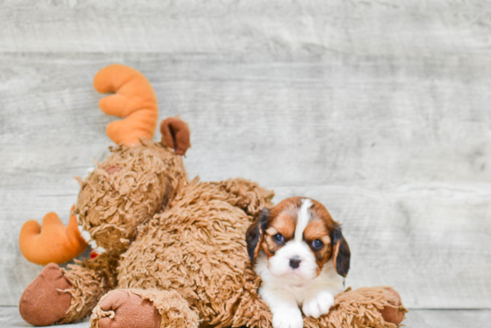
Distance between the stuffed moose toy at column 163, row 245 and point column 221, row 215 please
Give it in cm. No need to be exact. Answer in JSON.

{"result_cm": 8}

At what distance from the camera does the stuffed moose toy at column 163, row 245 appear in cm? No need to be exact. Answer in JSON.

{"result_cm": 90}

Which is farther out, point column 91, row 201 or point column 302, row 11? Answer in JSON.

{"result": "point column 302, row 11"}

What's the camera's distance to the white and brown puppy at column 297, row 261 in cm? No need to be exact. Answer in JSON.

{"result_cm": 84}

How far off is the orange antler at column 127, row 103 from whoever took this picture in cm? No need to be exact. Answer in JSON.

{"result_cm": 95}

How far into the scene is point column 304, row 108, counting from the camera in cm? No need to be exact. Answer in JSON.

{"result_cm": 106}

Tell me how far into the scene point column 221, row 215 sits, measured from the camera. Give it in cm. No need to be exact. Answer in JSON.

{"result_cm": 92}

